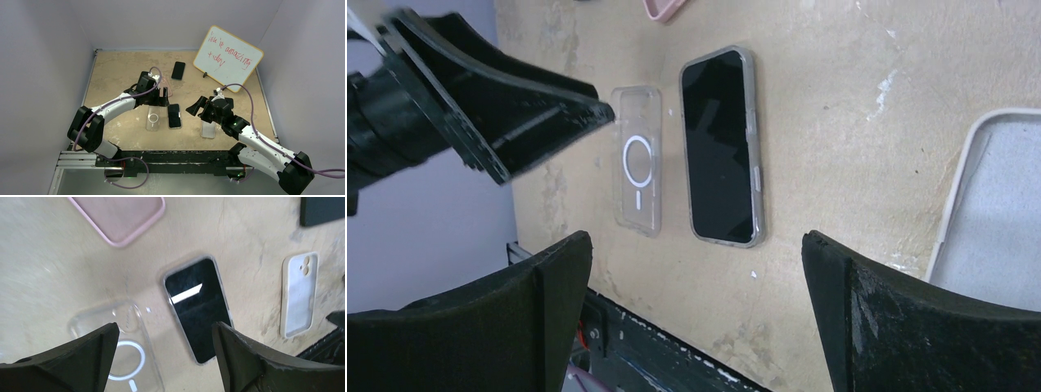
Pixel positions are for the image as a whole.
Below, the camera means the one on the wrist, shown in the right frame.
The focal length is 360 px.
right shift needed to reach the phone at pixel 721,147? yes
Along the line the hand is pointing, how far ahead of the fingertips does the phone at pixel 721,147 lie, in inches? 5.0
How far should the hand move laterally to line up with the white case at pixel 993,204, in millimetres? right 144
